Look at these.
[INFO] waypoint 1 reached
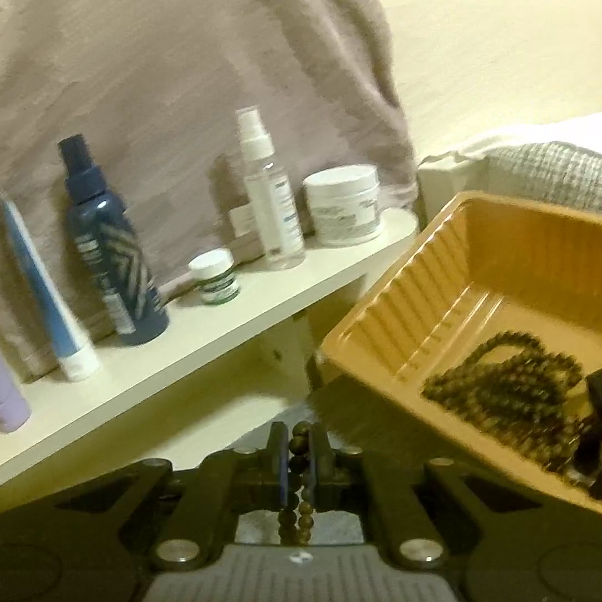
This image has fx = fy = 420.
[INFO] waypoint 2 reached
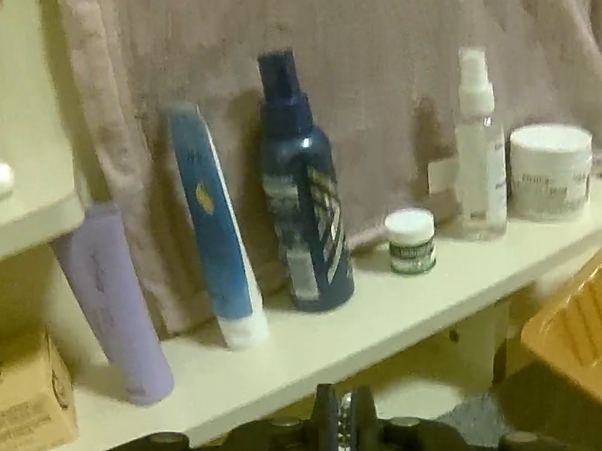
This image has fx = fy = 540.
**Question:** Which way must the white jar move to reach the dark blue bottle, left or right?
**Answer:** Left

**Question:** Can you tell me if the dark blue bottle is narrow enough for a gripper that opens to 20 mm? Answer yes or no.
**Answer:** No

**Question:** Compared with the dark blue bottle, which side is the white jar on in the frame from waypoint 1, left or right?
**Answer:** Right

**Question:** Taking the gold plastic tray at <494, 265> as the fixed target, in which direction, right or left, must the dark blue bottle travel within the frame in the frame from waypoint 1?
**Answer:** Right

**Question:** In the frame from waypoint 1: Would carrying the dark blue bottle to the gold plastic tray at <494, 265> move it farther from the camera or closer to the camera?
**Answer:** Farther

